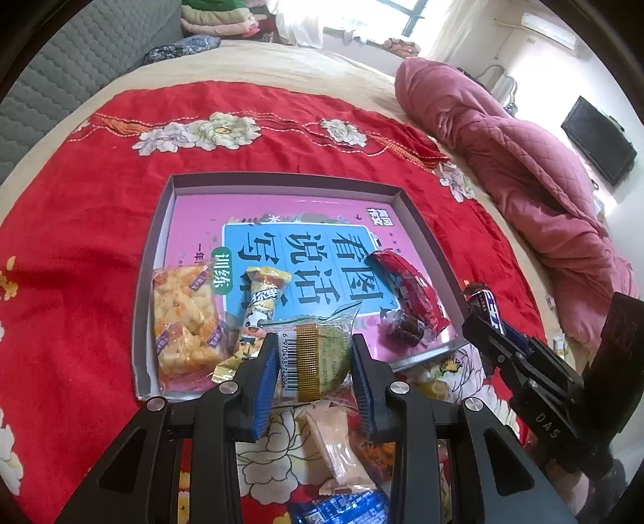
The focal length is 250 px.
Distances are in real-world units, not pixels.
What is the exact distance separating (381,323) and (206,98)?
508 millimetres

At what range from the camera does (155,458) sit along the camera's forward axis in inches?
1.61

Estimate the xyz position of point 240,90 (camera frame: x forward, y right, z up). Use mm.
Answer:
(416, -168, 406)

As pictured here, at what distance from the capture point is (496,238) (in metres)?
0.40

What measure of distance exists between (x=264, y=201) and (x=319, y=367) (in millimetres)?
219

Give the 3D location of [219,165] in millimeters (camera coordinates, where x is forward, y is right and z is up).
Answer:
(288, -128, 146)

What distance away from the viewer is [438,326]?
0.22m

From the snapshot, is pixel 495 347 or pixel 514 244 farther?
pixel 514 244

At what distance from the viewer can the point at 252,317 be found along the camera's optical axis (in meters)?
0.16

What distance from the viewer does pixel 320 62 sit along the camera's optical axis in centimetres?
85.7

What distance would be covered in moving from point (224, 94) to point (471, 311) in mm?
557

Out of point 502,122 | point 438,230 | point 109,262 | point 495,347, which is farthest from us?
point 502,122

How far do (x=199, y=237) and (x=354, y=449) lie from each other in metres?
0.23

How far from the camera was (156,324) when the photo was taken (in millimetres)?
142

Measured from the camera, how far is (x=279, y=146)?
329mm

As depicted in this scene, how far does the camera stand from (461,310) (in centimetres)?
23.6

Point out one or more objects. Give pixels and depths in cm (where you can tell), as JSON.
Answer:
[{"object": "beige bed", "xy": [281, 60]}, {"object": "small dark sweet", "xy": [402, 330], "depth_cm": 19.9}, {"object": "green round pastry", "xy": [322, 355], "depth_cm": 10.6}, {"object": "red floral cloth", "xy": [100, 241]}, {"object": "tray", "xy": [281, 181], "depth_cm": 27.3}]

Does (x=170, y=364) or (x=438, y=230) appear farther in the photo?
(x=438, y=230)
